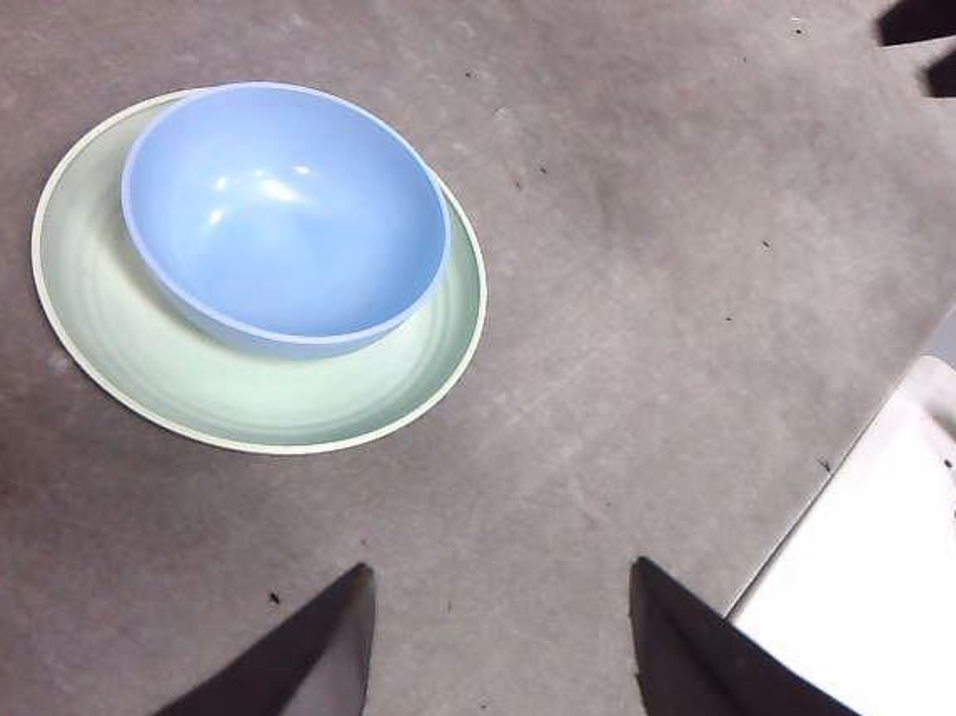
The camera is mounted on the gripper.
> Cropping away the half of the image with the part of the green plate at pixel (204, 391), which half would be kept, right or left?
Right.
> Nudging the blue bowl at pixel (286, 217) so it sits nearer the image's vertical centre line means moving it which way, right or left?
Right.
